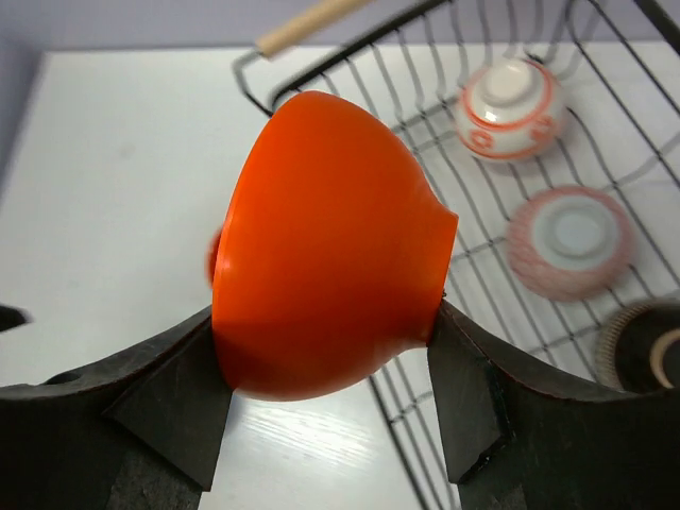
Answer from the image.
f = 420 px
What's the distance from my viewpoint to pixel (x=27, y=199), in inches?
About 27.9 inches.
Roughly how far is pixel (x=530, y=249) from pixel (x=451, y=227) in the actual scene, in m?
About 0.291 metres.
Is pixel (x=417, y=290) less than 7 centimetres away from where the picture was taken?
No.
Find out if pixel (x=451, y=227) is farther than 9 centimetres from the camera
Yes.
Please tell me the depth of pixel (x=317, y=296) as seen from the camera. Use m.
About 0.105 metres.
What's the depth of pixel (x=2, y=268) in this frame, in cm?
About 69.2 centimetres.
